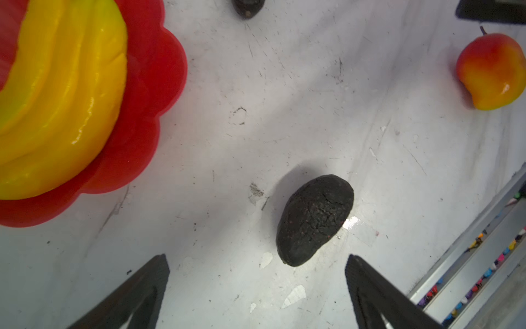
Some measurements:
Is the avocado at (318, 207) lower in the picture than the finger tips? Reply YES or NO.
NO
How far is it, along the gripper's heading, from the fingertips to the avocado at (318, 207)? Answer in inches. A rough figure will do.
3in
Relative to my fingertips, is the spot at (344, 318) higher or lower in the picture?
lower
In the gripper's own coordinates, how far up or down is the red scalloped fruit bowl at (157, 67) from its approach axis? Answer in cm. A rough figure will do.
8cm up
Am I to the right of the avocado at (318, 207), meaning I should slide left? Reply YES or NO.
NO
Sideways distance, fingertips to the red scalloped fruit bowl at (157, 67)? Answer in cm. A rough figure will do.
11cm left
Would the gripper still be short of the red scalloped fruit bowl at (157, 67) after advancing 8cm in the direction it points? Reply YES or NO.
YES
